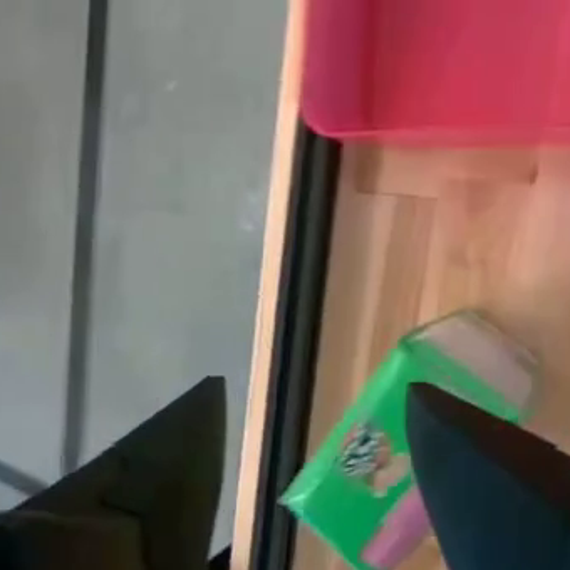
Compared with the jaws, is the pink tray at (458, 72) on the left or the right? Right
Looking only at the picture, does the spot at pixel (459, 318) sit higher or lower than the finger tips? Higher
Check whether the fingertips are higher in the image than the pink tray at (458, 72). No
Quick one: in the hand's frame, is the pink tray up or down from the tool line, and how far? Up by 7.3 centimetres
